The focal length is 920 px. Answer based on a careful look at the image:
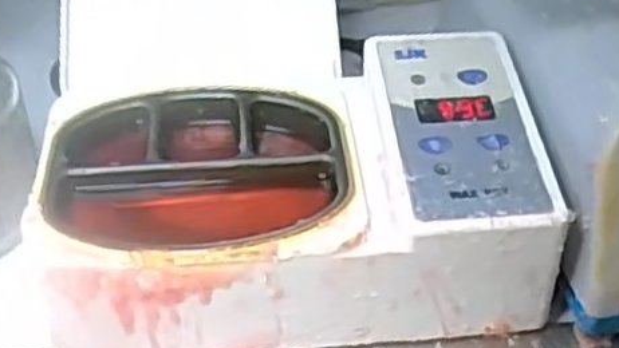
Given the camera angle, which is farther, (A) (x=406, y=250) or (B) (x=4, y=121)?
(B) (x=4, y=121)

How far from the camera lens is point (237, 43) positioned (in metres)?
0.424

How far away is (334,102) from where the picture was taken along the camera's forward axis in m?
0.382

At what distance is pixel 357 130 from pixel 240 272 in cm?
8.4

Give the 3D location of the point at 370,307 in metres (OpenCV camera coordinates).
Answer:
(0.022, 0.048, 0.332)

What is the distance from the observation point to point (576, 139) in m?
0.337

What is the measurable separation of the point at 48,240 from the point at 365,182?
113 mm

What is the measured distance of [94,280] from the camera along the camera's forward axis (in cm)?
31.2

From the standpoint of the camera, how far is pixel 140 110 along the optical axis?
375 millimetres

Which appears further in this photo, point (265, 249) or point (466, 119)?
point (466, 119)

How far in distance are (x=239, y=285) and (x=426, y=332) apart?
7.5 cm

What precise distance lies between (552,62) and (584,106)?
3.3 centimetres

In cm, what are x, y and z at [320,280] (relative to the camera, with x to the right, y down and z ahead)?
(0.4, 3.7, 32.1)

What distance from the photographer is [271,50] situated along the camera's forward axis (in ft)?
1.386

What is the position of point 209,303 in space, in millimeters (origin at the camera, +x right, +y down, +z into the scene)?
(-34, 45, 322)

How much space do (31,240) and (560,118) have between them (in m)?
0.198

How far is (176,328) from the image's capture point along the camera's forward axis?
1.079 feet

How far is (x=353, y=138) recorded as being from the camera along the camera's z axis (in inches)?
14.18

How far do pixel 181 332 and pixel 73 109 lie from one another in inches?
4.09

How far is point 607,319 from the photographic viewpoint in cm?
33.6
